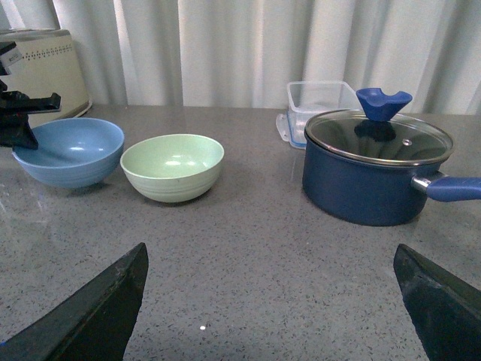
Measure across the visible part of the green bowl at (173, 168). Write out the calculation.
Actual span ≈ 12.4 cm
Edge pixels: (122, 168), (221, 168)
Span in pixels = 221 - 122 = 99 px
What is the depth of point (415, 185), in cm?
31.2
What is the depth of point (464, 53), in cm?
67.4
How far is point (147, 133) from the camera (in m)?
0.616
